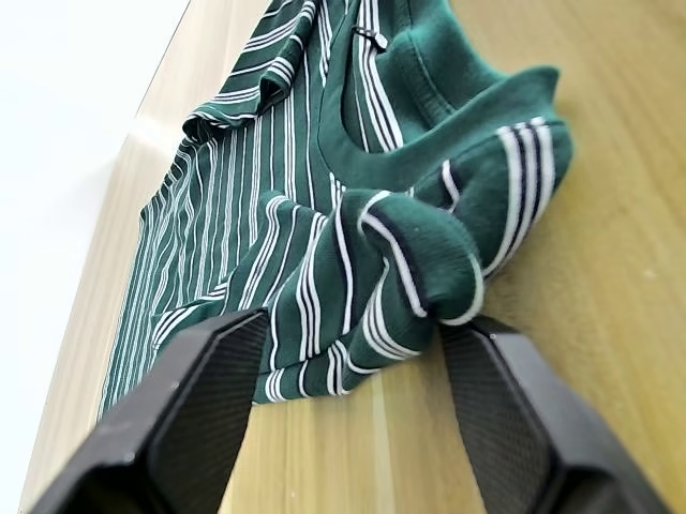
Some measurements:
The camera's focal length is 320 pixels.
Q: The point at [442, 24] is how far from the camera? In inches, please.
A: Depth: 4.7 inches.
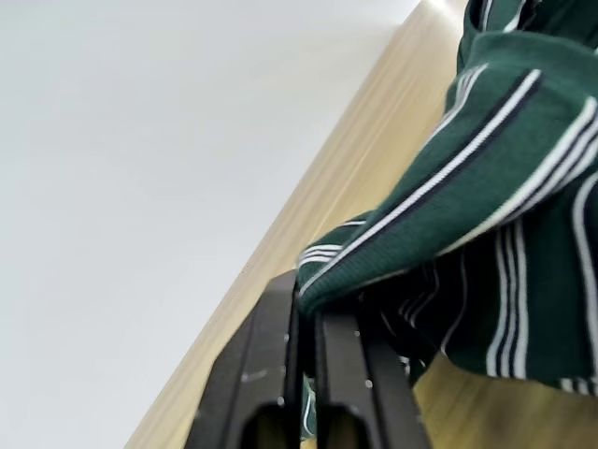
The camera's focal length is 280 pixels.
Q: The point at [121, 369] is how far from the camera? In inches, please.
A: Depth: 21.6 inches.
